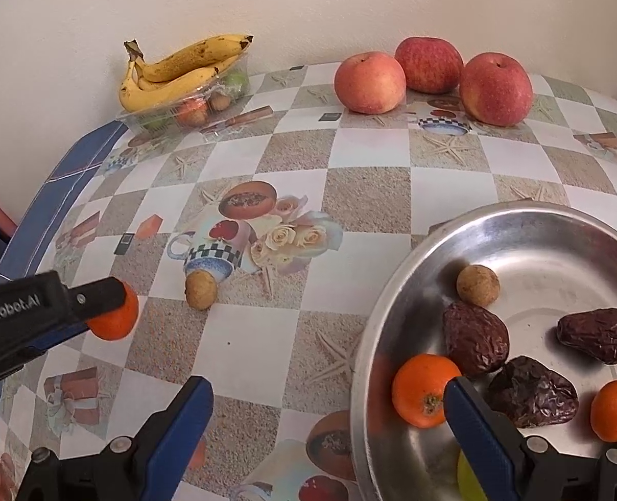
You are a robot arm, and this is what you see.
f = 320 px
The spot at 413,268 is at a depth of 16 centimeters.
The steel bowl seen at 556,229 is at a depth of 16 centimeters.
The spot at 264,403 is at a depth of 16 centimeters.
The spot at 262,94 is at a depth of 39 centimeters.
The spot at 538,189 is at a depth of 19 centimeters.
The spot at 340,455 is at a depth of 14 centimeters.
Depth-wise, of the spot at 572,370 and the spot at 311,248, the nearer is the spot at 572,370.
